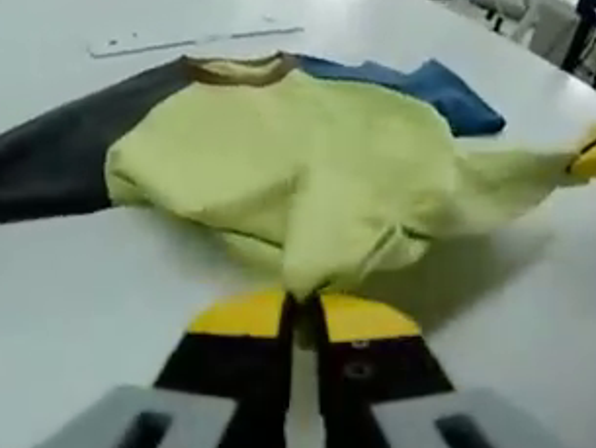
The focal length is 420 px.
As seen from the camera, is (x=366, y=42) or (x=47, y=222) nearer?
(x=47, y=222)

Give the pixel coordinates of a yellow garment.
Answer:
(292, 171)

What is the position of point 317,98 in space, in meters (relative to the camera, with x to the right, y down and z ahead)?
(0.020, -0.125, 0.401)

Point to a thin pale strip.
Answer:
(196,38)

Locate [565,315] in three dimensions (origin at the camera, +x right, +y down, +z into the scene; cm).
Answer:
(19.3, 8.0, 25.4)

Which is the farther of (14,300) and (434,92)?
(434,92)

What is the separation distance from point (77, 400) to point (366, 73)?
0.430 m

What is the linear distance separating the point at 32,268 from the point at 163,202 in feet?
0.330

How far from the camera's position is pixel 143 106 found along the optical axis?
344 millimetres

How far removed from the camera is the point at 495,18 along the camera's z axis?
109.26 inches

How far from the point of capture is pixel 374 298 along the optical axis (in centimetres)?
25.2

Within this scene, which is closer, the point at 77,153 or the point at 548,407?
the point at 548,407

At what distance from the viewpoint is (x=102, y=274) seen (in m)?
0.231

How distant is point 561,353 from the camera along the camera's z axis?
232 millimetres

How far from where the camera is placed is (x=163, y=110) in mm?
345

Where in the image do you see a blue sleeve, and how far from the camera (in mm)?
[438,90], 431 mm

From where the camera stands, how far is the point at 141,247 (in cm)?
25.1

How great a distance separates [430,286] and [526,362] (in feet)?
0.282

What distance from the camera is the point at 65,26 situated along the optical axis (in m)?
0.455

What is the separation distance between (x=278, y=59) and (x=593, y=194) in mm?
395
